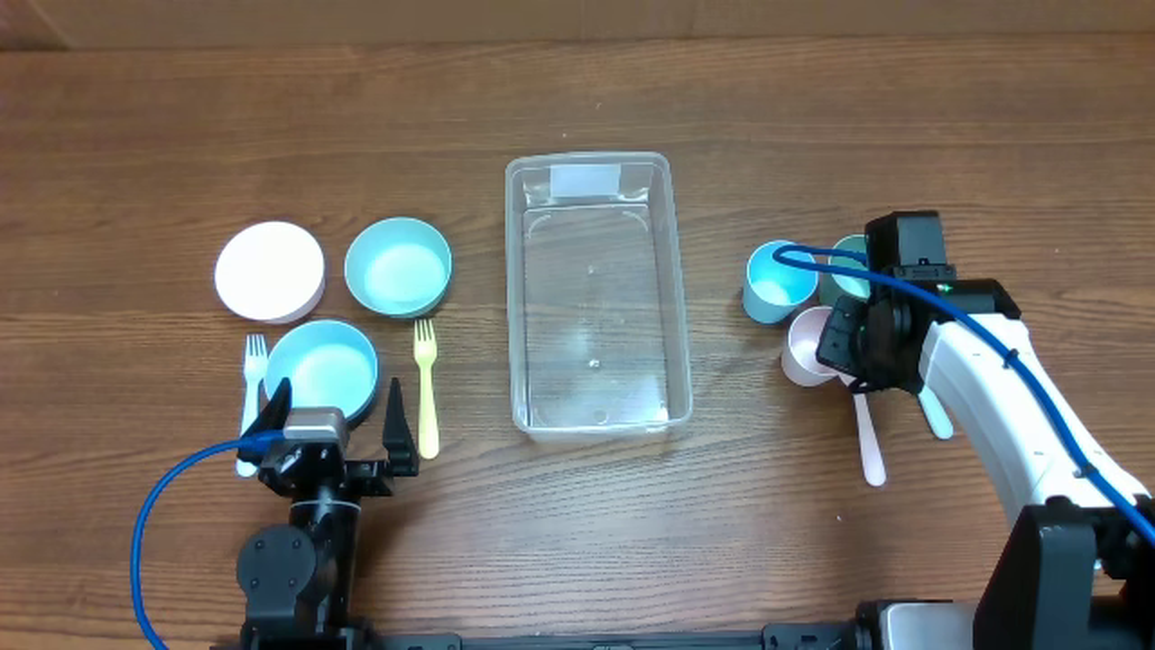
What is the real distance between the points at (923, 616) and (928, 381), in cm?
18.0
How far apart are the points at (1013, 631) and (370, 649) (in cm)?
48.6
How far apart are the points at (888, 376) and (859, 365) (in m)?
0.029
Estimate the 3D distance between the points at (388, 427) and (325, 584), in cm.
14.1
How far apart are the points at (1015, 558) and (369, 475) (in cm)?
47.3
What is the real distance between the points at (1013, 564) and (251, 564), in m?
0.491
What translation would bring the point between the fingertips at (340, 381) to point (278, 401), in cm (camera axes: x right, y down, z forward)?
-4.7, 1.6, -2.5
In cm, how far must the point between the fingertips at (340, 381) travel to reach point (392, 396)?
5.9
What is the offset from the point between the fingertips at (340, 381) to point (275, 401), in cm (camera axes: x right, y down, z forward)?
-4.9, 1.6, -2.8
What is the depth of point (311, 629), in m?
0.607
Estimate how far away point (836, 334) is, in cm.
78.7
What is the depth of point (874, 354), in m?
0.721
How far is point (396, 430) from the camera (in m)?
0.702
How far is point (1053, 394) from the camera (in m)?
0.516
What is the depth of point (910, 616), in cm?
64.2
